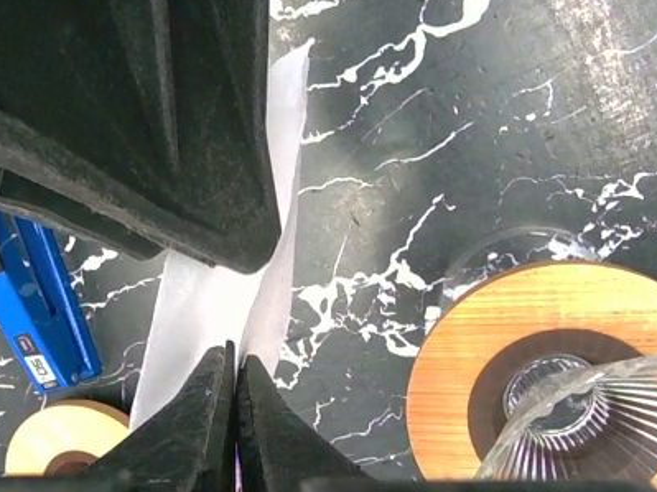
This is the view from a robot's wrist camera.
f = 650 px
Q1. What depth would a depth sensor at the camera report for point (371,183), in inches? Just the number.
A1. 14.1

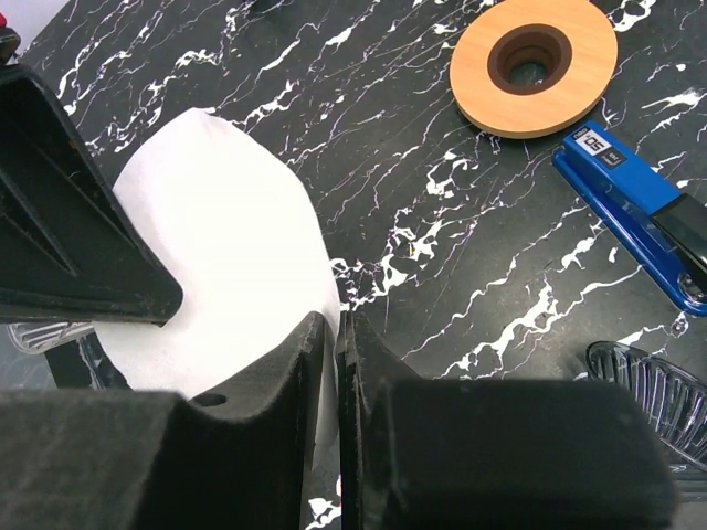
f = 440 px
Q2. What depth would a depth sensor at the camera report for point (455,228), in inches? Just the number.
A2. 13.9

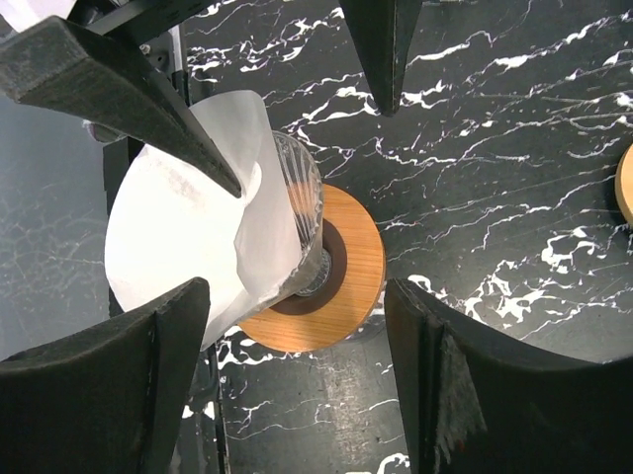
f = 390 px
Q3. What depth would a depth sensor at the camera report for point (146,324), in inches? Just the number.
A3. 3.7

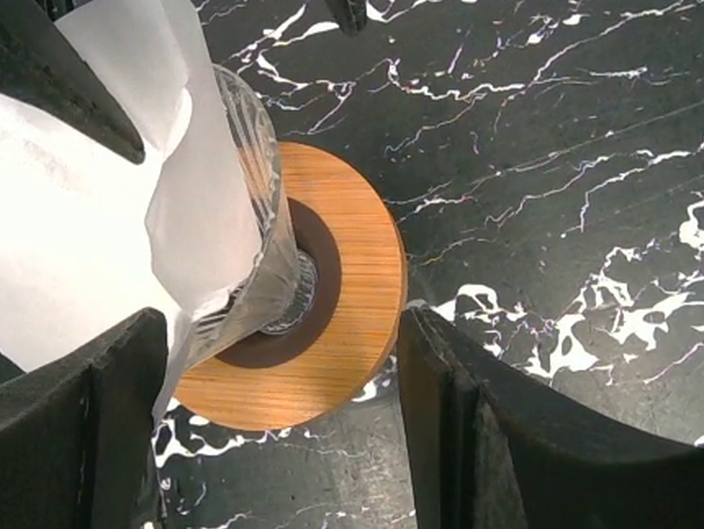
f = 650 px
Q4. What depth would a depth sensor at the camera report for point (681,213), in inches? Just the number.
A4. 12.8

